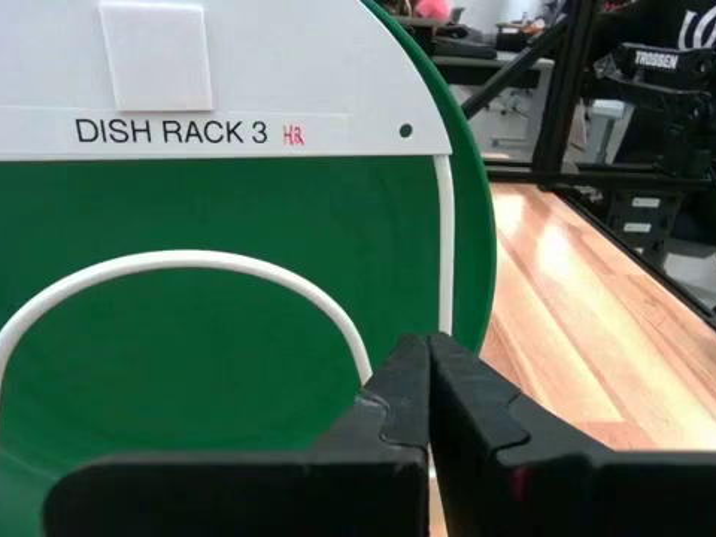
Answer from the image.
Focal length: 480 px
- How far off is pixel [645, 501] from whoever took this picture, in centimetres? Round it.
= 3
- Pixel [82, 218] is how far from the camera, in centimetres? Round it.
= 16
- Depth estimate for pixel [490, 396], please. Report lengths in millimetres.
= 72
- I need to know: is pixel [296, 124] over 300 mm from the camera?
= no
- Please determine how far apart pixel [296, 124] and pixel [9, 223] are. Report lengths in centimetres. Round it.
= 9
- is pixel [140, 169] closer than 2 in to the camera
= no
